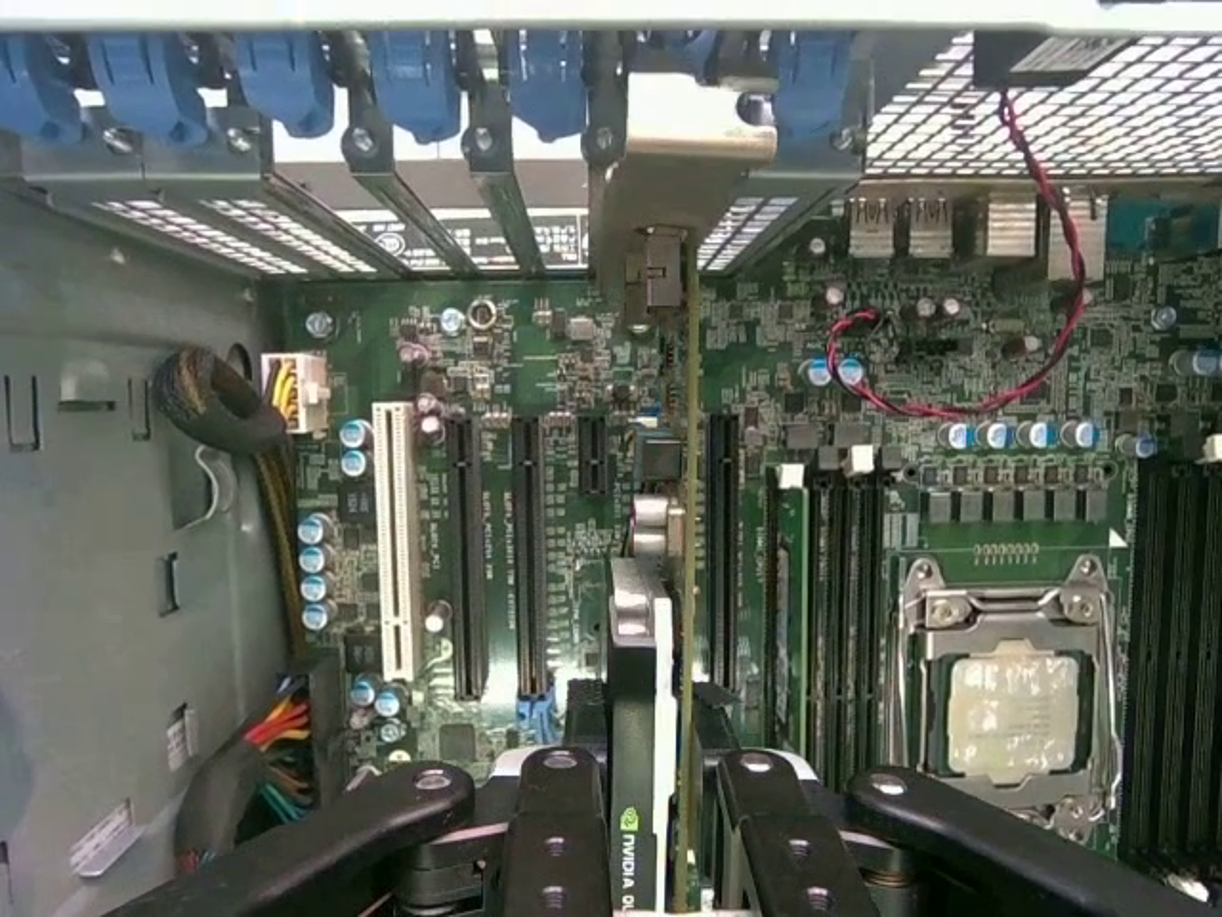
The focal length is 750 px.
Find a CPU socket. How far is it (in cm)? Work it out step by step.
Position in the image: (1003, 698)
Edges: (896, 701), (1113, 698)
Size in pixels = √((1113 − 896)² + (701 − 698)²) = 217 px
Physical size ≈ 7.3 cm
Distance = focal length × physical size / size in pixels = 750 × 7.3 / 217 = 25.2 cm
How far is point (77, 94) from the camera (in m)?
0.120
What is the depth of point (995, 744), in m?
0.245
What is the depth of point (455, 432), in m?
0.230
